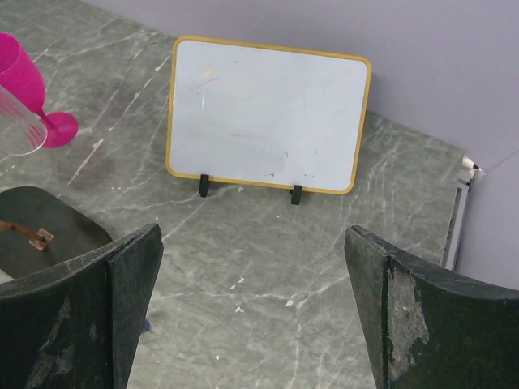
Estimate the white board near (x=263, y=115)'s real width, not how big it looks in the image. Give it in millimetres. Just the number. 209
